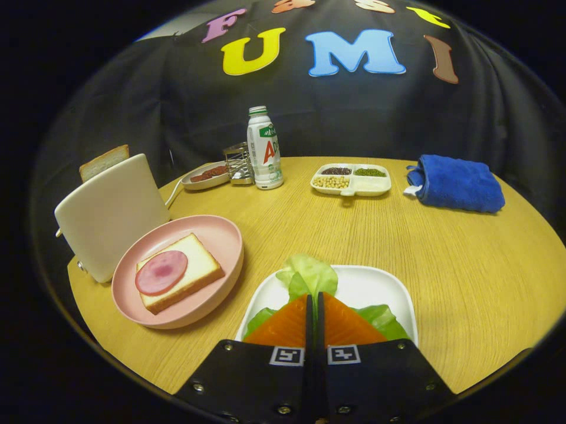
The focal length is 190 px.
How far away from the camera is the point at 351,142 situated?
1.917ft

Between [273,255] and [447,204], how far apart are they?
308 millimetres

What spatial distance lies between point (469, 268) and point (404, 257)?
93mm

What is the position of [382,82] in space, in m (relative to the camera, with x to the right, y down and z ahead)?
(0.300, -0.508, 0.419)

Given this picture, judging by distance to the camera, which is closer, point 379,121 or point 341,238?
point 341,238

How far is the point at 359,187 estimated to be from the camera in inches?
12.93

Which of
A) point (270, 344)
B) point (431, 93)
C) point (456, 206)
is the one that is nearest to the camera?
point (270, 344)

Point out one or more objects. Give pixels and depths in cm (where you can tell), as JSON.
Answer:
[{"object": "pink plate", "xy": [216, 235], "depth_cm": 26.9}, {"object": "ham-topped bread", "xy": [193, 268], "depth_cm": 18.9}, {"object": "white tray", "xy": [369, 282], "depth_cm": 15.4}, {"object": "leafy greens", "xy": [309, 274]}]

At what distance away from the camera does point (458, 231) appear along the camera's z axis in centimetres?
18.9

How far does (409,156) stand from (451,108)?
301 mm

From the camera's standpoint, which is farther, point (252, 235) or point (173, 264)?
point (252, 235)

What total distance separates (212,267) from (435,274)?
24.5 centimetres

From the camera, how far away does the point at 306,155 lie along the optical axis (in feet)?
2.19

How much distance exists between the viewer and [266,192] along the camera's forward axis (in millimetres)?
414

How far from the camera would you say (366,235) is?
0.23 m

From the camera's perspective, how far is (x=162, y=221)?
0.32 m

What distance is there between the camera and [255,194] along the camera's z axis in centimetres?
41.8

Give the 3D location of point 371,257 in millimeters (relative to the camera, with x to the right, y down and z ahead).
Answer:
(100, 60, 196)
